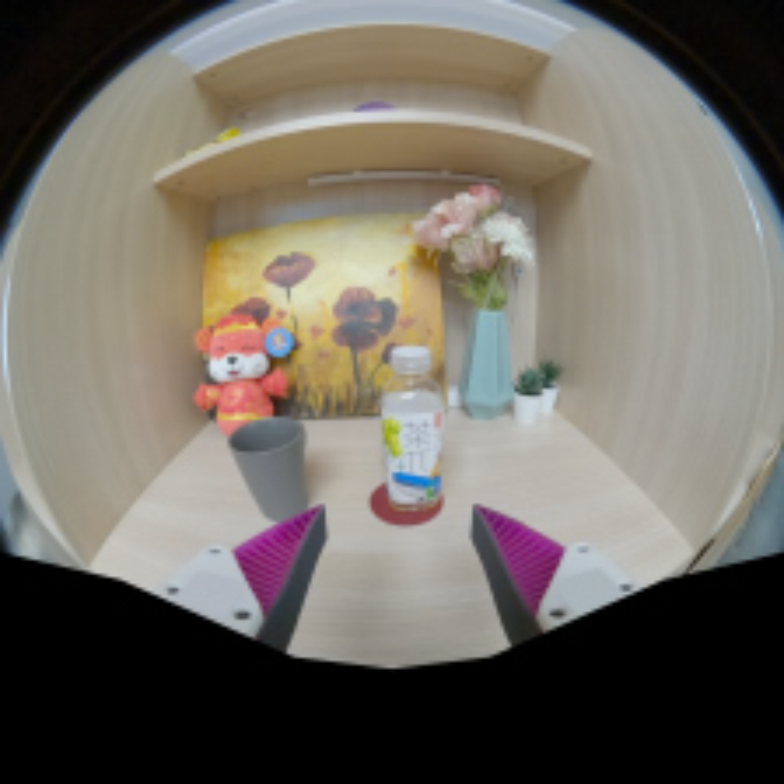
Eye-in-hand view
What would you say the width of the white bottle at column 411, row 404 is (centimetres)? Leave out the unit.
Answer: 5.9
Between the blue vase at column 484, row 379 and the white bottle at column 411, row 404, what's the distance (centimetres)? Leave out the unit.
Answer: 27.5
